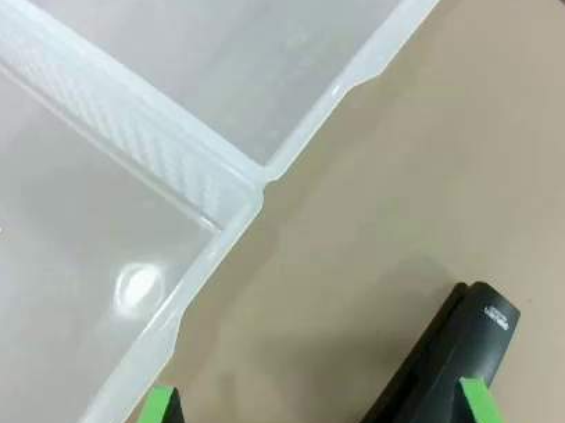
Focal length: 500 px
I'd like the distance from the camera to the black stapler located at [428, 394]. 21.1cm
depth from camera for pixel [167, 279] 25.2cm
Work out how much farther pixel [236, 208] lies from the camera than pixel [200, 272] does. 3.3cm
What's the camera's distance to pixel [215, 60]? 28.2cm
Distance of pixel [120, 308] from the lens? 24.7cm
